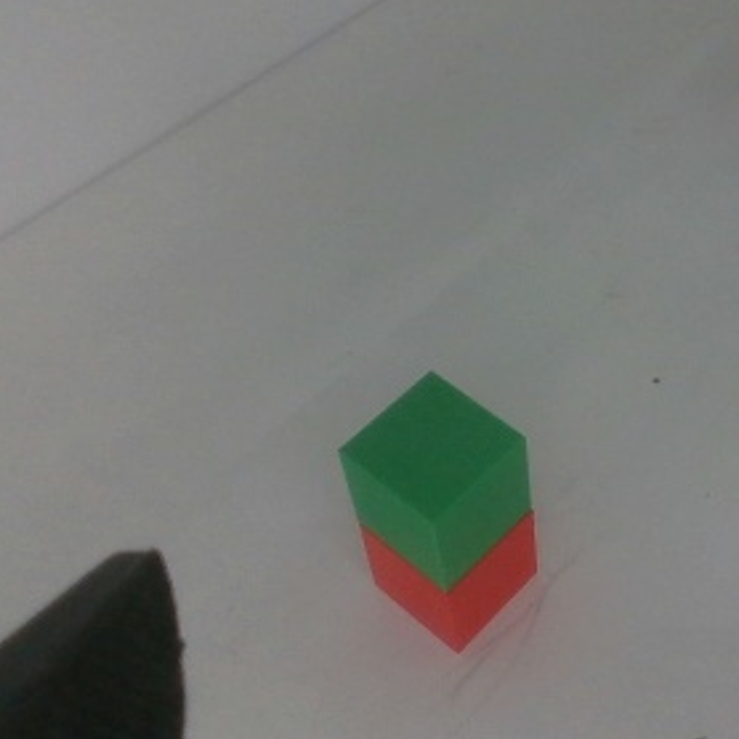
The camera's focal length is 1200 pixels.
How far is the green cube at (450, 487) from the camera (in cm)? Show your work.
True span ≈ 6.7 cm
Endpoints: (378, 415), (498, 535)
Span in the image = √((498 - 378)² + (535 - 415)²) = 170 px
Depth = focal length · true span / span in the image = 1200 · 6.7 / 170 = 47.3 cm
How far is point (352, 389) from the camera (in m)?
0.636
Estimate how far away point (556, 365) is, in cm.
62.7
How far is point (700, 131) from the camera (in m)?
0.735
